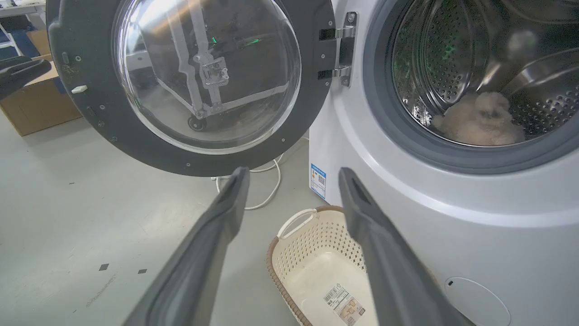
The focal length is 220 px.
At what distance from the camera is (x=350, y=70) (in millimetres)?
458

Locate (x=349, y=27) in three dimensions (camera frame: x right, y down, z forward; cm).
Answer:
(11.8, -25.7, 41.7)

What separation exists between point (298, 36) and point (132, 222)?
29.82 inches

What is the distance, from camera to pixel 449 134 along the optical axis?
1.724 ft

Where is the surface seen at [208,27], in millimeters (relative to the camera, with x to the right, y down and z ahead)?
(-114, -192, 310)

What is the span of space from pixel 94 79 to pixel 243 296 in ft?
1.72

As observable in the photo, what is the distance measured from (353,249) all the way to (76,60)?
0.64 m

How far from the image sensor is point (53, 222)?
2.367 ft

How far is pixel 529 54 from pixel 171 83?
0.77 m

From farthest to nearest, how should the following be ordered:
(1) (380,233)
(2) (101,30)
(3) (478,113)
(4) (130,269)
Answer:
(4) (130,269) > (3) (478,113) > (2) (101,30) > (1) (380,233)

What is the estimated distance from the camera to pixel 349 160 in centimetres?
54.2

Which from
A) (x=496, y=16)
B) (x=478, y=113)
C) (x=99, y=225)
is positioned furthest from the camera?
(x=99, y=225)

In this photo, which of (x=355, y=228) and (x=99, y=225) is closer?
(x=355, y=228)

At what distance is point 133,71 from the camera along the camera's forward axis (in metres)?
0.32

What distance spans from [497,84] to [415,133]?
1.110 ft

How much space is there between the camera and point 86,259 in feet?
2.01

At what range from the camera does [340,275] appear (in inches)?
21.54

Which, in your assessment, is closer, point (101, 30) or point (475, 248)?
point (101, 30)

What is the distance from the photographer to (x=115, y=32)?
299mm

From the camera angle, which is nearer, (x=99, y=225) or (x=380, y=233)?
(x=380, y=233)

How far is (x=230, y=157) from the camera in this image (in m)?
0.48

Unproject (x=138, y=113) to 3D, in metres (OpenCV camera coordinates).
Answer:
(-0.232, -0.076, 0.337)

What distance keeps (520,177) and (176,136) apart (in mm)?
514
